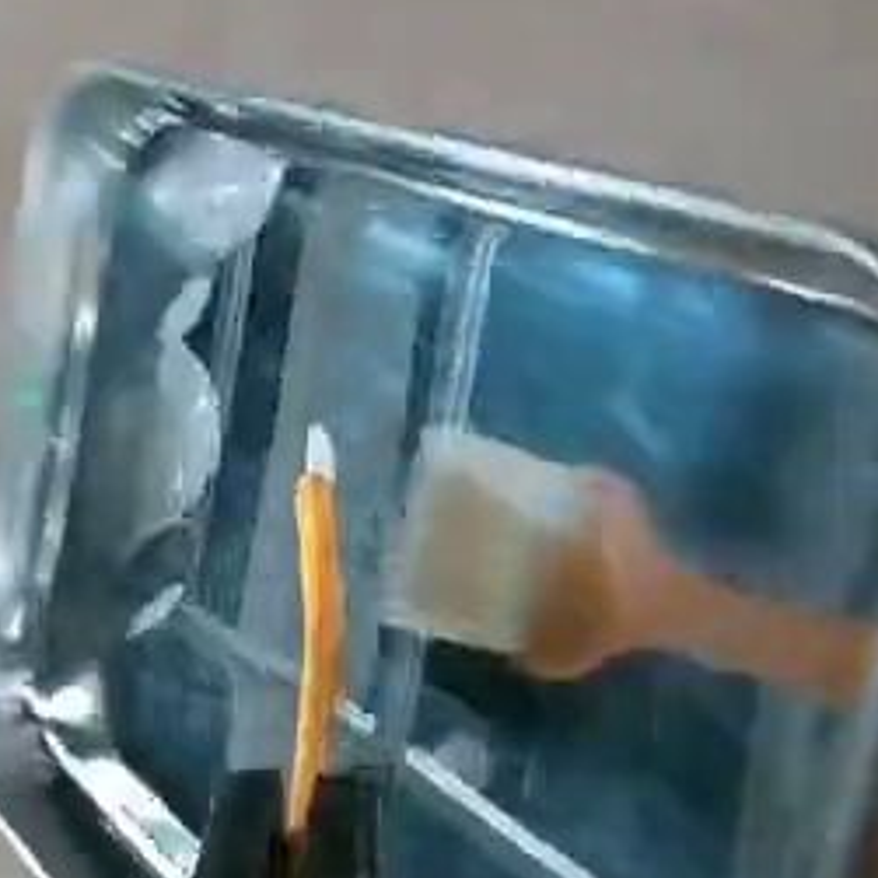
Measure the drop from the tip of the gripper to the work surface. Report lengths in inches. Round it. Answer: 3 inches
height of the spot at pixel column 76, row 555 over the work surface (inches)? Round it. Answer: 0 inches
